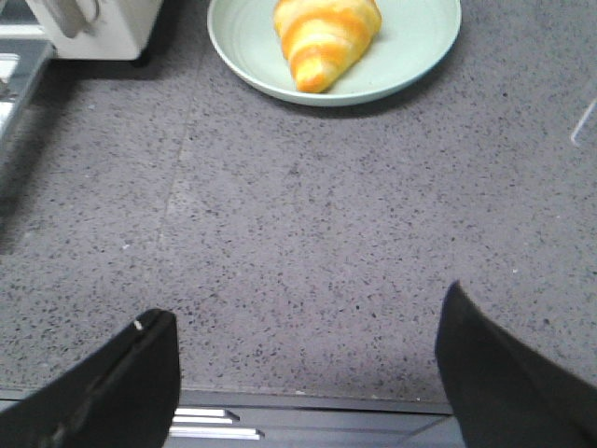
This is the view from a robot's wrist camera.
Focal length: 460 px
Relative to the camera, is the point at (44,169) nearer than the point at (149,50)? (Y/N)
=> Y
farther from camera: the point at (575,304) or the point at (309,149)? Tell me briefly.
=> I think the point at (309,149).
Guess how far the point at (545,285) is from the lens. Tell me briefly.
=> 0.267 m or so.
